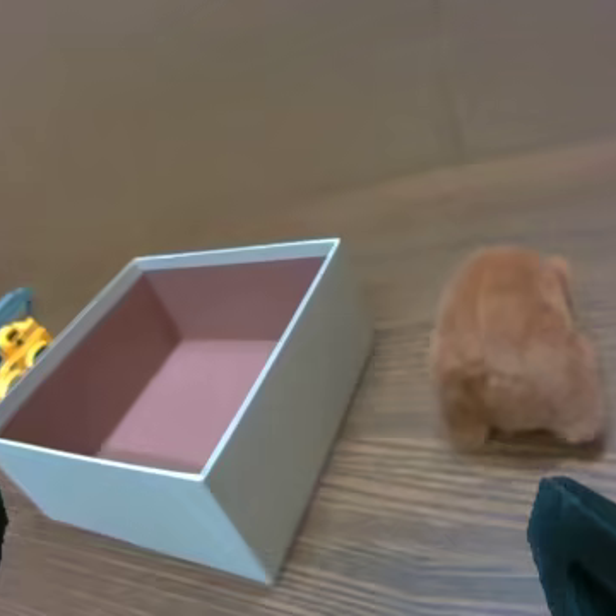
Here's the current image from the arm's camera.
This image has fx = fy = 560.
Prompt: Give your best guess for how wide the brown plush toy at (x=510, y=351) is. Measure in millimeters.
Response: roughly 78 mm

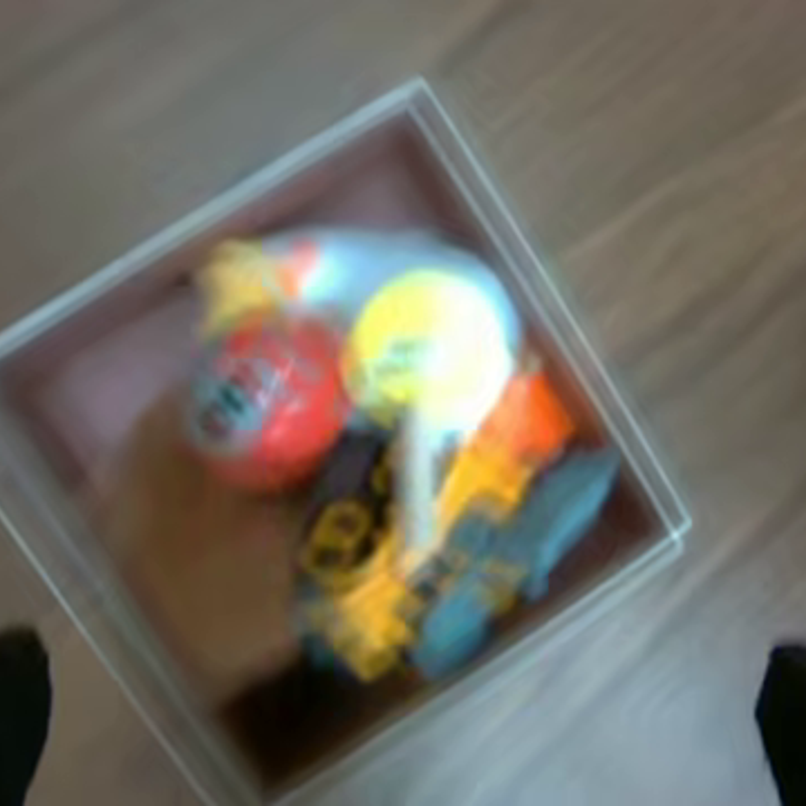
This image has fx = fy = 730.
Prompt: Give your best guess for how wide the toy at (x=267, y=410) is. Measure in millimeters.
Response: roughly 55 mm

